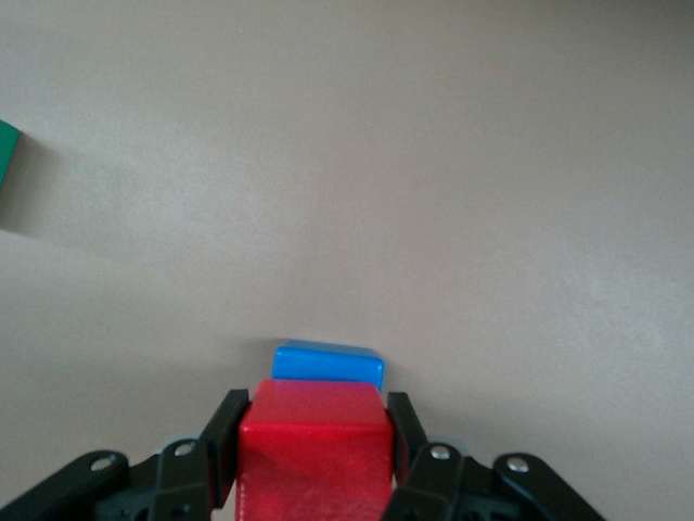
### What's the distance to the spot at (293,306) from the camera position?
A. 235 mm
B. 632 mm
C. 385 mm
A

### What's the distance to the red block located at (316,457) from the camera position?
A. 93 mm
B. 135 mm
B

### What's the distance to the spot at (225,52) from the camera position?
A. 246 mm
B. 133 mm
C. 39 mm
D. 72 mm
A

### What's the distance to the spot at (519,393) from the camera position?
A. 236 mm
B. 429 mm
A

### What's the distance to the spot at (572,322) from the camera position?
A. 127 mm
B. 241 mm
B

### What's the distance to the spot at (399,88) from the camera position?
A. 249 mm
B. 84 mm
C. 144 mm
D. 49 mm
A

